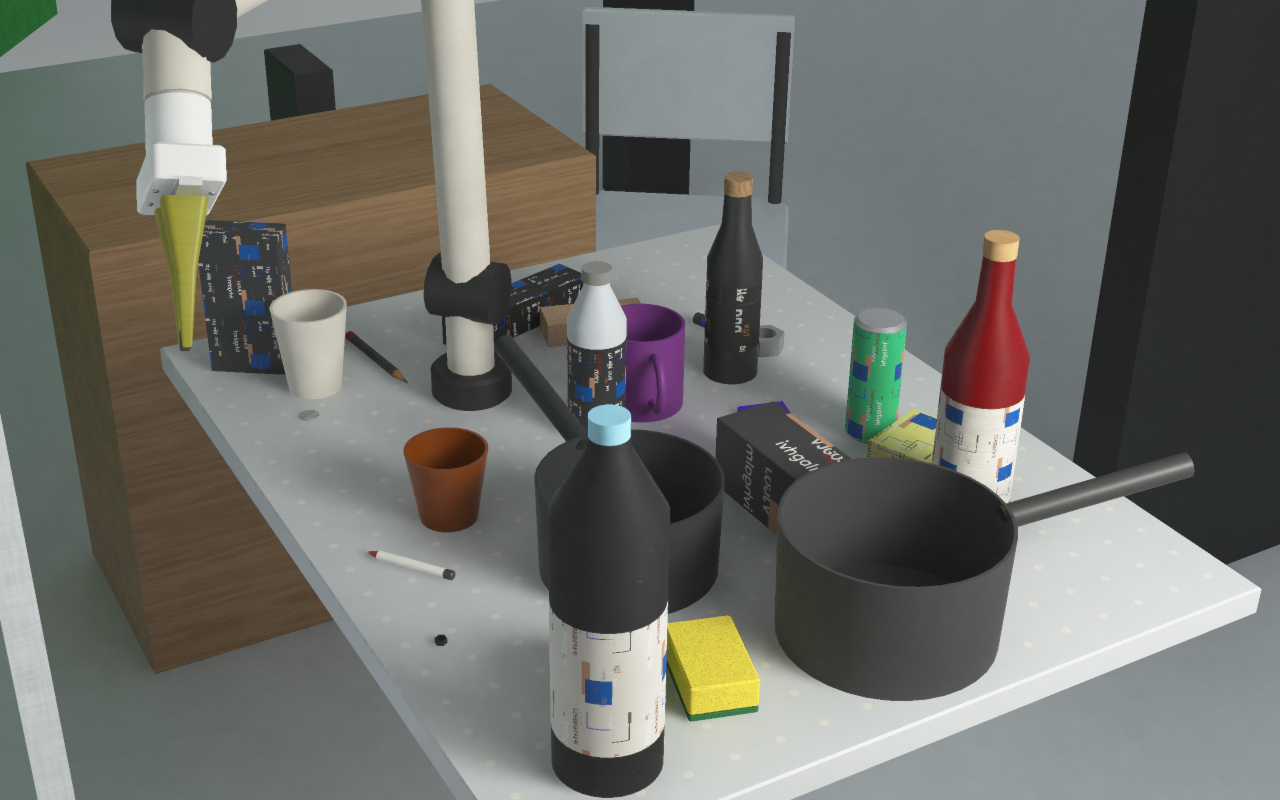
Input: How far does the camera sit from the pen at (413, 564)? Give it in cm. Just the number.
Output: 157
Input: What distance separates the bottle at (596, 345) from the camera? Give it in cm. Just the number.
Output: 171
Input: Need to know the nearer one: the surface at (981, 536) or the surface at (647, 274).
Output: surface at (981, 536)
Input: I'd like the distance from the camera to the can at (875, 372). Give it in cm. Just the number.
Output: 173
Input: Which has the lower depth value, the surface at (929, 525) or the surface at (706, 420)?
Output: surface at (929, 525)
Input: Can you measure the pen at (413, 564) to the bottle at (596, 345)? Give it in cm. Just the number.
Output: 30
